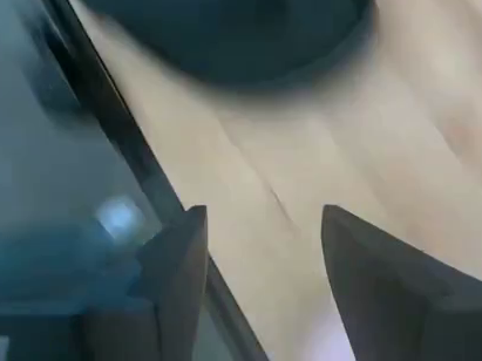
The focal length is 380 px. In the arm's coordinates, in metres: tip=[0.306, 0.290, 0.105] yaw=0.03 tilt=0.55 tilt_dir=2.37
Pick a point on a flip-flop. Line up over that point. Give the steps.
Flip-flop: pixel (212, 9)
Going straight down, the gripper lands at: (332, 190)
Gap right in the image ≈ -0.061 m
Gap up in the image ≈ 0.101 m
Image right, in the arm's axes = (cos(yaw), sin(yaw)) = (cos(0.03), sin(0.03)) = (1.000, 0.030)
Image up, in the arm's axes = (-sin(yaw), cos(yaw)) = (-0.030, 1.000)
Move = gap right × image right + gap up × image up = -0.061 × (1.000, 0.030) + 0.101 × (-0.030, 1.000) = (-0.064, 0.099) m
New position = tip + move = (0.306, 0.290) + (-0.064, 0.099) = (0.242, 0.389) m
Distance to move = √((-0.064)² + 0.099²) = 0.118 m
Lined up to begin with (within 0.02 m)? 0.118 ≥ 0.02, so no
